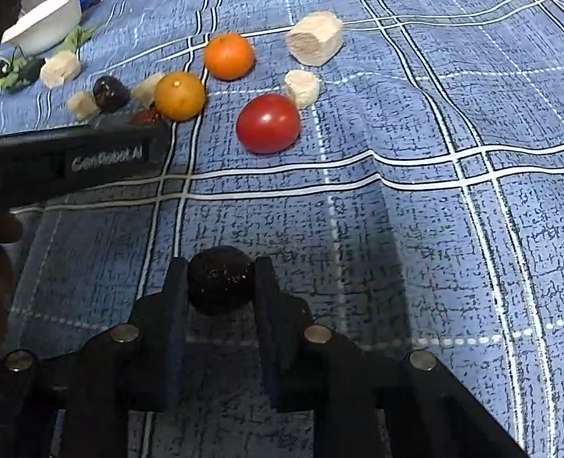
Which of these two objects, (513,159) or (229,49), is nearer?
(513,159)

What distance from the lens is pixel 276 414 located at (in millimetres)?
112

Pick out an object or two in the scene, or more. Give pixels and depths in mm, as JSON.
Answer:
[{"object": "dark fruit", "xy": [220, 280], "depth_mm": 111}]

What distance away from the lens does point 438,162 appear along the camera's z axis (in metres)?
0.156

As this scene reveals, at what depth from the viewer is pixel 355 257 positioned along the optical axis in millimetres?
140

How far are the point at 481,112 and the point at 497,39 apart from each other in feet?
0.315

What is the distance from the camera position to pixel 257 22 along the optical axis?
0.258 m

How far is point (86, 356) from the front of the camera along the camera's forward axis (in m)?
0.063

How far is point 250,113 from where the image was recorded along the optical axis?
163 millimetres

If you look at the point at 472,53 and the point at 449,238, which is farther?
the point at 472,53

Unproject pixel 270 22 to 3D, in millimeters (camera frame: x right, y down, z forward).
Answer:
(-4, -170, 255)

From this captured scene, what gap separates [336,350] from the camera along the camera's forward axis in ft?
0.248

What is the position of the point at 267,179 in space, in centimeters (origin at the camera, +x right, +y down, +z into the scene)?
(-0.7, -2.4, 17.0)

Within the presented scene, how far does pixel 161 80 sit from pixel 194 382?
174 millimetres

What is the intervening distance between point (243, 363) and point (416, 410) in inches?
3.00

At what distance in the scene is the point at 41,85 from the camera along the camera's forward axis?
28.8cm

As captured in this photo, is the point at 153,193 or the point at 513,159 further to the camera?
the point at 153,193
